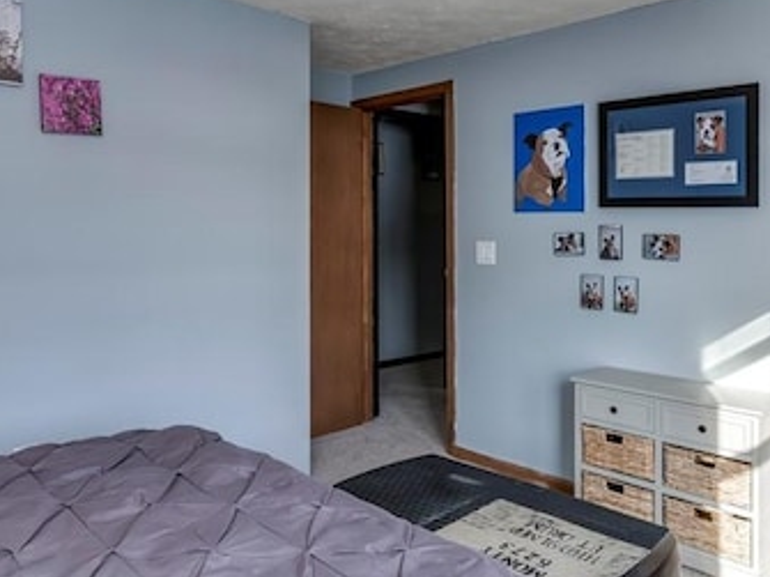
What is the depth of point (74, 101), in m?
2.46
